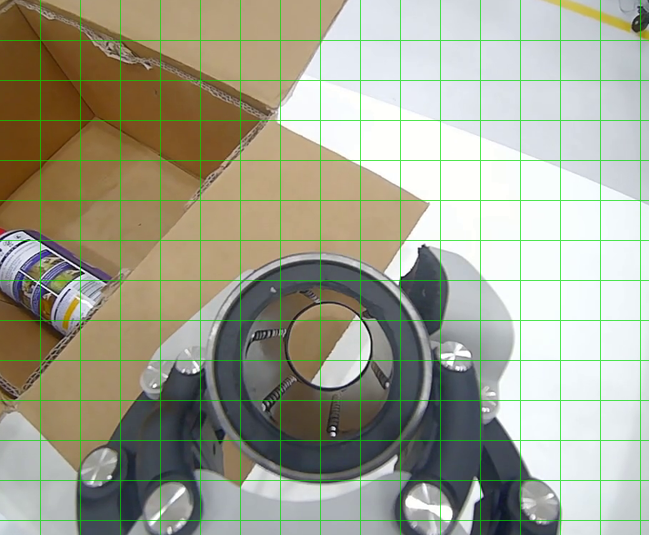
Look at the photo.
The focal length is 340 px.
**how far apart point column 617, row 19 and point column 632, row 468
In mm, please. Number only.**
2234

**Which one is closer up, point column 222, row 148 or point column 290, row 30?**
point column 290, row 30

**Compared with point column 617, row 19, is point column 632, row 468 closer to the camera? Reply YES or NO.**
YES

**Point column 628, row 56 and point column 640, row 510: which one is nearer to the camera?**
point column 640, row 510

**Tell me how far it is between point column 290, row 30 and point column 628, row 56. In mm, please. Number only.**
2045

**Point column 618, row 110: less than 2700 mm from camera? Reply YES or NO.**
YES

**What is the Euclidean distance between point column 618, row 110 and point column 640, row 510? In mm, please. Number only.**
1636

